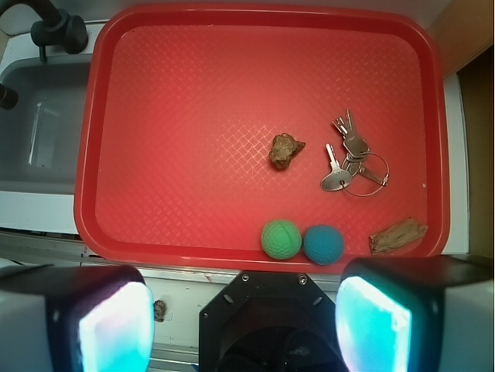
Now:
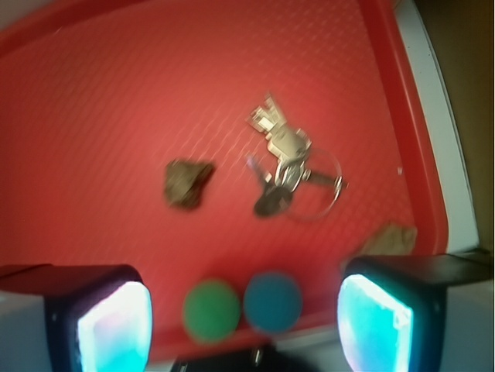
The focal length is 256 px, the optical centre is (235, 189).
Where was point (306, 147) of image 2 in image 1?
[365, 152]
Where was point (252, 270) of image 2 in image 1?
[310, 223]
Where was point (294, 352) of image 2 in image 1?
[327, 287]
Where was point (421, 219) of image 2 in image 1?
[431, 221]
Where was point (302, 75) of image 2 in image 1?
[373, 105]
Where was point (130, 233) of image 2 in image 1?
[232, 175]
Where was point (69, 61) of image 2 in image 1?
[218, 49]
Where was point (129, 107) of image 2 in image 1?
[253, 92]
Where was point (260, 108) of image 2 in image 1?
[341, 118]
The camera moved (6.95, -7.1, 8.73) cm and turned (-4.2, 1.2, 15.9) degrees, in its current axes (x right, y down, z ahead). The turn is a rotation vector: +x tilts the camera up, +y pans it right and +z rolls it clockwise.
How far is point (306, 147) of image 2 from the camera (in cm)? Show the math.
Match in image 1: (365, 152)
Lens distortion: small
With the camera's turn undone = (365, 152) rotated by (4.2, -1.2, -15.9) degrees = (343, 99)
Disparity in y = 99 − 147 = -48 px
Pixels from centre = 99 − 189 = -90 px
Depth = (focal length × move down − pixels from centre × move ahead) ÷ disparity = (256 × (-7.1) − (-90) × 8.73) ÷ (-48) = (-1817.6 − (-785.7)) ÷ (-48) = -1031.9 ÷ (-48) = 21.5 cm
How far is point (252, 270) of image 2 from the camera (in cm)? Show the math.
Match in image 1: (310, 223)
Lens distortion: small
With the camera's turn undone = (310, 223) rotated by (4.2, -1.2, -15.9) degrees = (308, 183)
Disparity in y = 183 − 270 = -87 px
Pixels from centre = 183 − 189 = -6 px
Depth = (focal length × move down − pixels from centre × move ahead) ÷ disparity = (256 × (-7.1) − (-6) × 8.73) ÷ (-87) = (-1817.6 − (-52.38)) ÷ (-87) = -1765.22 ÷ (-87) = 20.3 cm
